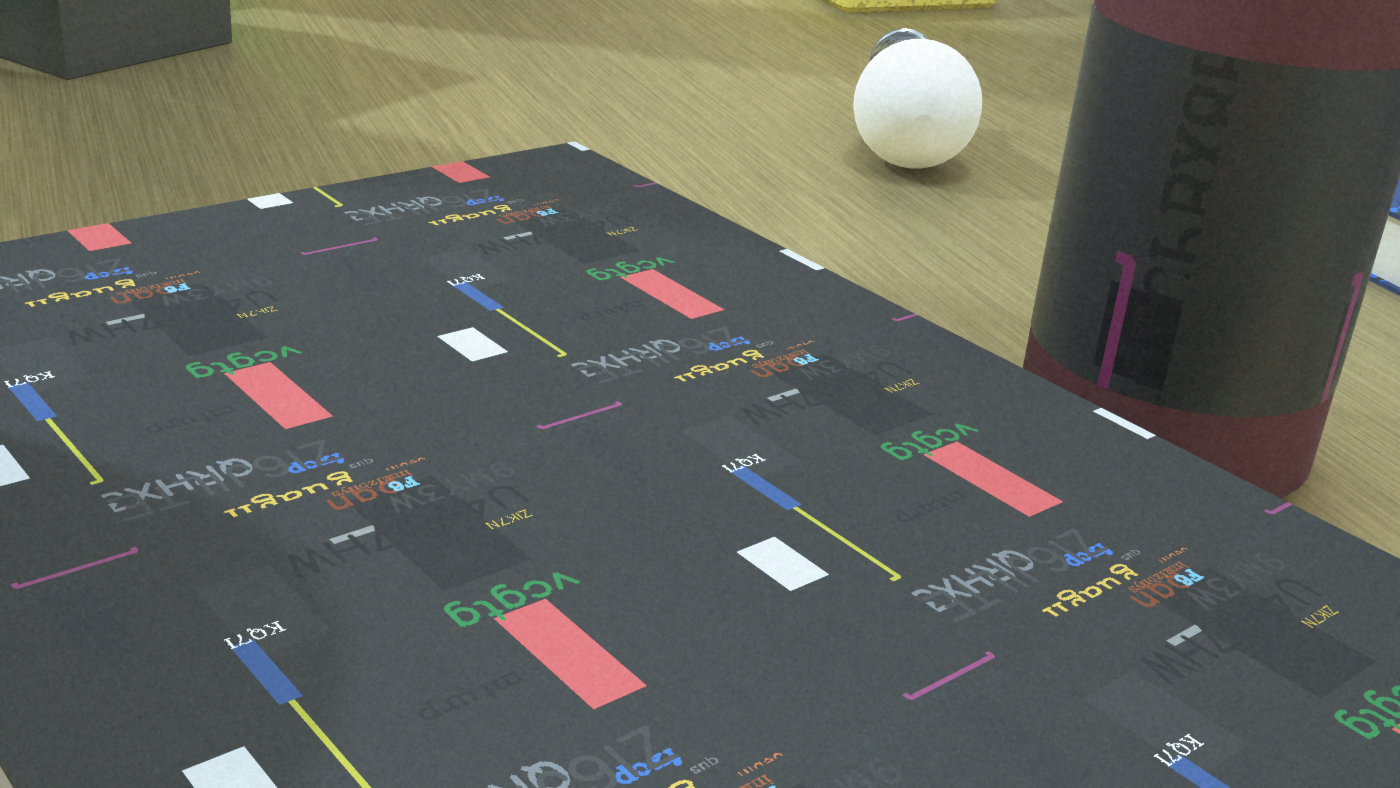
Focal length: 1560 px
nearer to lens (pixel (x=233, y=23) / the bulb seen at (x=916, y=100)):
The bulb seen at (x=916, y=100).
Euclidean the bulb seen at (x=916, y=100)–pixel (x=1346, y=96):
14 cm.
pixel (x=319, y=223) camera distance:
24 cm.
